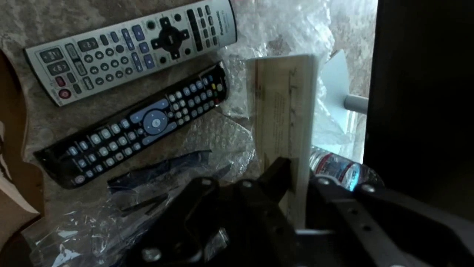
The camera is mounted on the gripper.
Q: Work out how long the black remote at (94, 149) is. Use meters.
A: About 0.194 m.
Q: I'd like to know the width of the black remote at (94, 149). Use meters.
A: About 0.043 m.
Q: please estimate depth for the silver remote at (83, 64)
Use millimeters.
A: About 230 mm.
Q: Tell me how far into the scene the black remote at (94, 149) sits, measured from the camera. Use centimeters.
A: About 24.4 cm.
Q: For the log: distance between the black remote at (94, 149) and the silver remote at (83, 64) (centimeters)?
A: About 7.4 cm.
